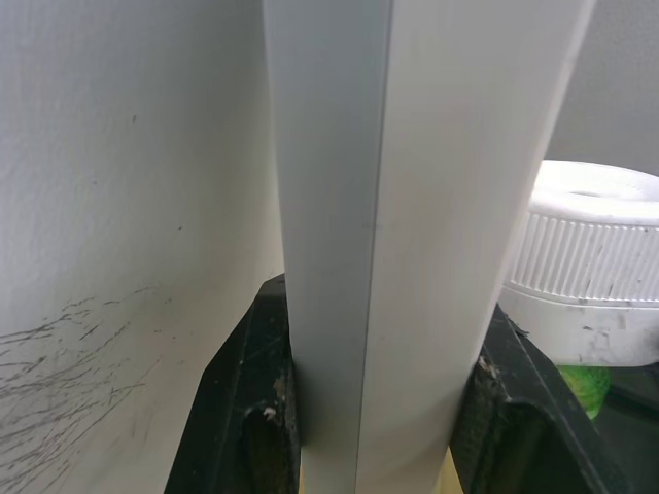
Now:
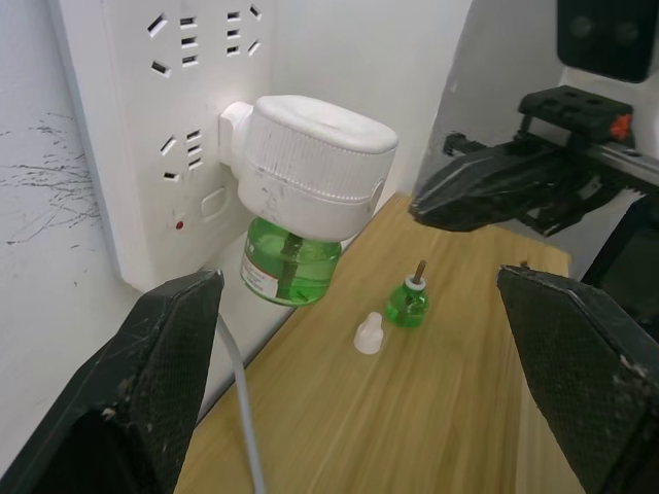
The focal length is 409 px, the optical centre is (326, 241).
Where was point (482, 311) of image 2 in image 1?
hidden
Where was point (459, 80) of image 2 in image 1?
hidden
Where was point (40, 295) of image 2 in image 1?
out of view
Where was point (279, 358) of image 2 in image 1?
out of view
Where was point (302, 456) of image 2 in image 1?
out of view
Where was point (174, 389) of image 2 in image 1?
on the gripper
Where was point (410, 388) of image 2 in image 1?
out of view
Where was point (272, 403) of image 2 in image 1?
out of view
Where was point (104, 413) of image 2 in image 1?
on the gripper
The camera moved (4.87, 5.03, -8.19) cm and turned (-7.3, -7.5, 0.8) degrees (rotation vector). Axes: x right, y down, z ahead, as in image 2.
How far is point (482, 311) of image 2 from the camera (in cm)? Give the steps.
Match in image 1: hidden, so can't triangulate
Estimated depth ~ 46.9 cm
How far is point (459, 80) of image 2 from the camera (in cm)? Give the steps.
Match in image 1: hidden, so can't triangulate
Estimated depth ~ 69.7 cm
